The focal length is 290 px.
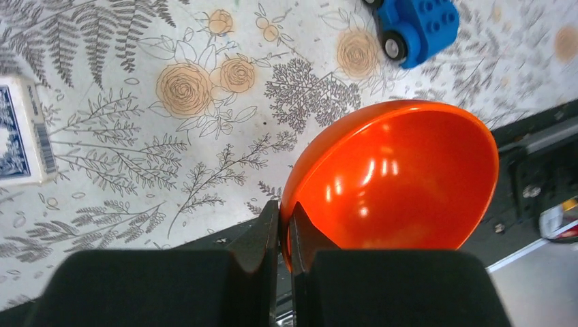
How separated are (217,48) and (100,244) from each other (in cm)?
17.1

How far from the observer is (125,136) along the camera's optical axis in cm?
21.0

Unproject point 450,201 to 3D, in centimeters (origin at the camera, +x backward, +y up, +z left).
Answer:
(-16.5, -2.0, -9.1)

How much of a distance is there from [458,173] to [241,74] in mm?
165

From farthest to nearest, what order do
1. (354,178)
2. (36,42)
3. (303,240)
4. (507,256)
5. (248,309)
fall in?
(507,256) > (36,42) > (354,178) > (303,240) > (248,309)

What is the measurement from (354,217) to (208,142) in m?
0.125

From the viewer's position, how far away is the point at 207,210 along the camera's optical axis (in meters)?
0.235

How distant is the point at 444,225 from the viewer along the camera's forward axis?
168 mm

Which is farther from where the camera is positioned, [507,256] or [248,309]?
[507,256]

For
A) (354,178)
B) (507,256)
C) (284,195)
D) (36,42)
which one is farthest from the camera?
(507,256)

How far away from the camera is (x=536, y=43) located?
0.309 metres

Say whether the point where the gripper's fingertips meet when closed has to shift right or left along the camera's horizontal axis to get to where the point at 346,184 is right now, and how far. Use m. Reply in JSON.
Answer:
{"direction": "right", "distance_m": 0.034}

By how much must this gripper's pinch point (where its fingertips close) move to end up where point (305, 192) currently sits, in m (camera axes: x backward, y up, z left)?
(-0.001, 0.006, -0.010)

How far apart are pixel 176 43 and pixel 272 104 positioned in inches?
3.29

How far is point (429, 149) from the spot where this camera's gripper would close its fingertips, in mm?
82

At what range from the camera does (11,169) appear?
178 millimetres

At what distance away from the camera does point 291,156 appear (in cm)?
24.8

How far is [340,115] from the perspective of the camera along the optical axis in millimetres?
256

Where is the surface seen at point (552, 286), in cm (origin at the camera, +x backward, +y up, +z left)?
(-37.3, -15.4, -33.7)

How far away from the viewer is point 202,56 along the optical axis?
0.217 metres

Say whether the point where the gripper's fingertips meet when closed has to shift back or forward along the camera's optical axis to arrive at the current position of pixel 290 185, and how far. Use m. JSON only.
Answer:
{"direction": "back", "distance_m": 0.028}

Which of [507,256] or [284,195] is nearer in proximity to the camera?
[284,195]

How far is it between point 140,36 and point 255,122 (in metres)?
0.101

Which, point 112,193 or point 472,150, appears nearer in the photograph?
point 472,150

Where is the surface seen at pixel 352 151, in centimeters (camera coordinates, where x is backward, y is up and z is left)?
(-15.7, 0.8, -3.3)

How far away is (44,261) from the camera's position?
206 millimetres
